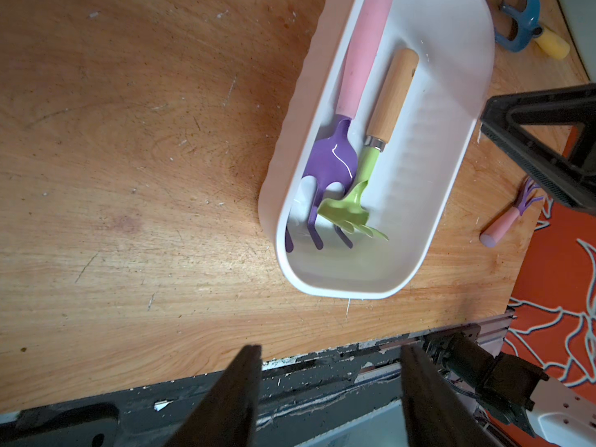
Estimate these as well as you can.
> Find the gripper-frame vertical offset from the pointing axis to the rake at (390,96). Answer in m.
up: 0.055 metres
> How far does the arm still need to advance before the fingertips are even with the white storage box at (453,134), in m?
0.197 metres
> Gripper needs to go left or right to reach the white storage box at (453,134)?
right
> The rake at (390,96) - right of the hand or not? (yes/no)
yes
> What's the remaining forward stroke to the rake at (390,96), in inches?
7.8 inches
